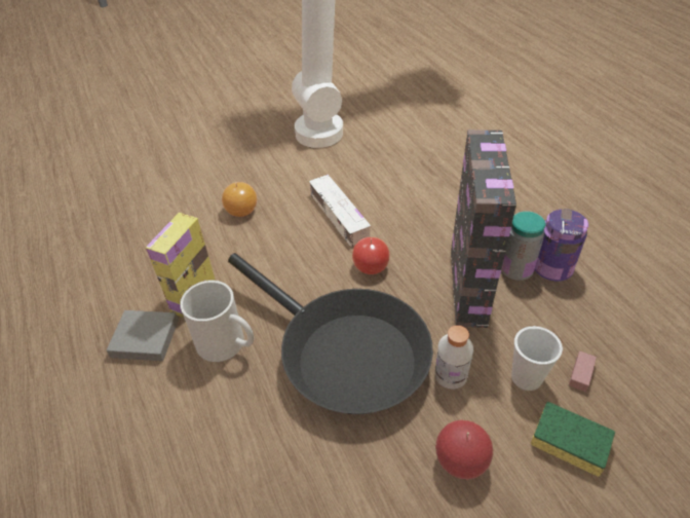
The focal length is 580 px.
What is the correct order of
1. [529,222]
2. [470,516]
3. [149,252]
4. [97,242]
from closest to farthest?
[470,516] → [149,252] → [529,222] → [97,242]

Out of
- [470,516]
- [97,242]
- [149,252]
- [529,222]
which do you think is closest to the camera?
[470,516]

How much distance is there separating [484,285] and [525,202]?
14.62 inches

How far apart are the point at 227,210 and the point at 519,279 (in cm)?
58.6

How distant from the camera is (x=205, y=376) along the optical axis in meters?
0.935

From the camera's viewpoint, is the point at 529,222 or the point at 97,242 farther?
the point at 97,242

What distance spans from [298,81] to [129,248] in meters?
0.529

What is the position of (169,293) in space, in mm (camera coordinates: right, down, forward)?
(-299, 59, 981)

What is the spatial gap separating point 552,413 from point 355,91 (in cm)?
100.9

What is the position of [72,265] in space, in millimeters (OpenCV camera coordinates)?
(-534, 13, 1122)

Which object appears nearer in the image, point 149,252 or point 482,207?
point 482,207

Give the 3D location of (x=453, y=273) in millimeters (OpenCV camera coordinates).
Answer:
(196, 27, 1052)

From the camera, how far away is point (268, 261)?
3.650 ft

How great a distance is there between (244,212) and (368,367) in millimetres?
437

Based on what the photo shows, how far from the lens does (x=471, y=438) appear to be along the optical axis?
771 mm

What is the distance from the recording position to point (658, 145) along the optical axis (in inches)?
52.41

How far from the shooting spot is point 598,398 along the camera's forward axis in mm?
887

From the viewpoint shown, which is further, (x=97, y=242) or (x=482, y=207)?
(x=97, y=242)

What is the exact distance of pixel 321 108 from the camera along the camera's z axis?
1302mm

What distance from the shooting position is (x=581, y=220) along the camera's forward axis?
99.1 cm

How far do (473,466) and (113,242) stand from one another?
816 millimetres

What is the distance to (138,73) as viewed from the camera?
1.659 m

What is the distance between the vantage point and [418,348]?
3.081 feet
